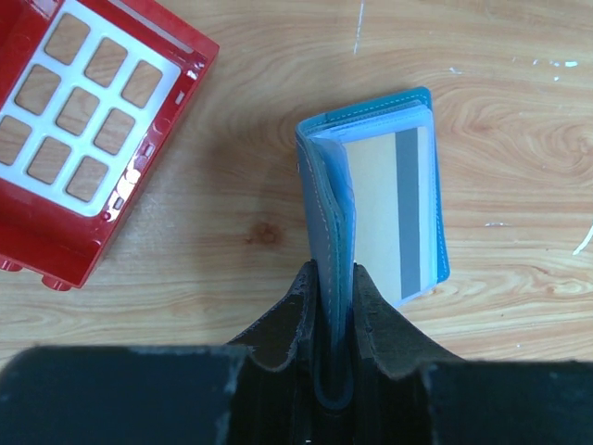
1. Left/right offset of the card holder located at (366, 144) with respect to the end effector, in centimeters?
Right 1.2 cm.
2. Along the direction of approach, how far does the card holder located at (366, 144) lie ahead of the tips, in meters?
0.053 m.
